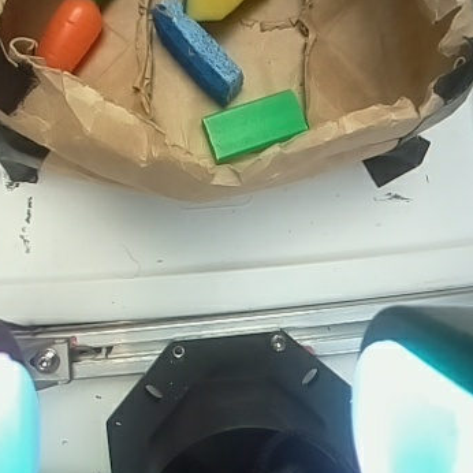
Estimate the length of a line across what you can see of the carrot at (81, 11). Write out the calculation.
Real span ≈ 2.8 cm
Edge pixels: (63, 0), (102, 23)
Span in the image = √((102 − 63)² + (23 − 0)²) = 45 px
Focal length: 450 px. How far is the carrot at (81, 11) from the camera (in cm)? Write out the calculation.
Distance from the camera = focal length × real span ÷ span in the image = 450 × 2.8 ÷ 45 = 28.0 cm
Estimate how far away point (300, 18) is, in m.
0.293
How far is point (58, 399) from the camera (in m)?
0.283
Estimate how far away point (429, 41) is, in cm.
21.1
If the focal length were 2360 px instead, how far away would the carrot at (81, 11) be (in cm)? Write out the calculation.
Distance from the camera = focal length × real span ÷ span in the image = 2360 × 2.8 ÷ 45 = 146.8 cm
